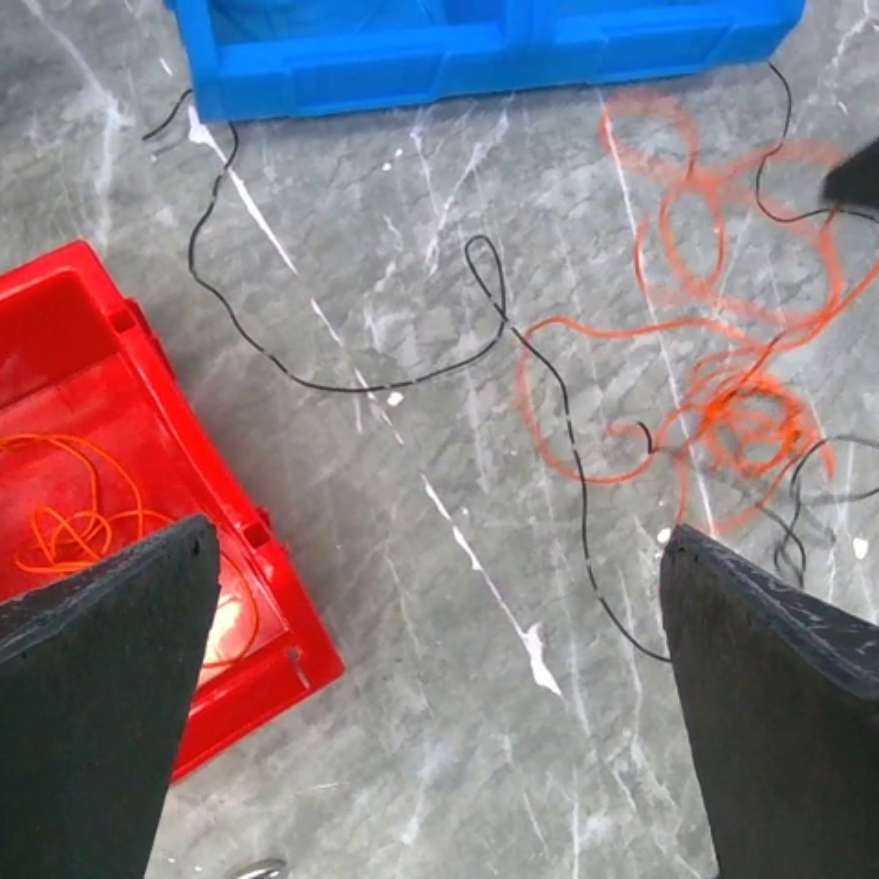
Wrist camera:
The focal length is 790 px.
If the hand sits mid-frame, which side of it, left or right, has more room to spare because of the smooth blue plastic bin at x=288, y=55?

right

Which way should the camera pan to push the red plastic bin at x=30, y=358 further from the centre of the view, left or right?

right

